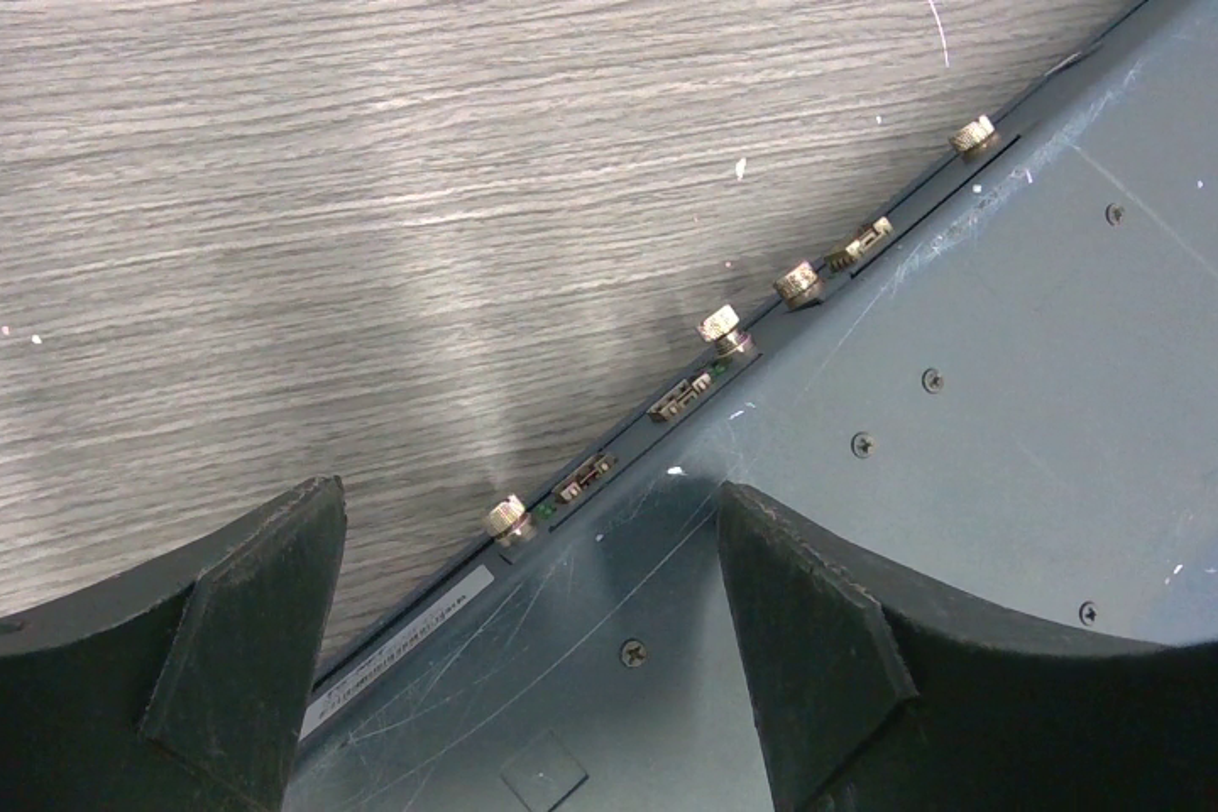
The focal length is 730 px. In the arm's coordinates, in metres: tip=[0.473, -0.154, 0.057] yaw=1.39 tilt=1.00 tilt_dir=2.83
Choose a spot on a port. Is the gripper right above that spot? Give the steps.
Port: pixel (592, 469)
Where the gripper would land: (501, 497)
Error right in the picture ≈ 0.018 m
Error up in the picture ≈ 0.006 m
Picture right, in the arm's axes = (cos(yaw), sin(yaw)) = (cos(1.39), sin(1.39)) = (0.180, 0.984)
Picture up, in the arm's axes = (-sin(yaw), cos(yaw)) = (-0.984, 0.180)
Move = error right × picture right + error up × picture up = 0.018 × (0.180, 0.984) + 0.006 × (-0.984, 0.180) = (-0.003, 0.019) m
Target = tip + move = (0.473, -0.154) + (-0.003, 0.019) = (0.470, -0.135) m
Length of the move = √((-0.003)² + 0.019²) = 0.019 m
Lined up (within 0.02 m)? 0.019 < 0.02, so yes
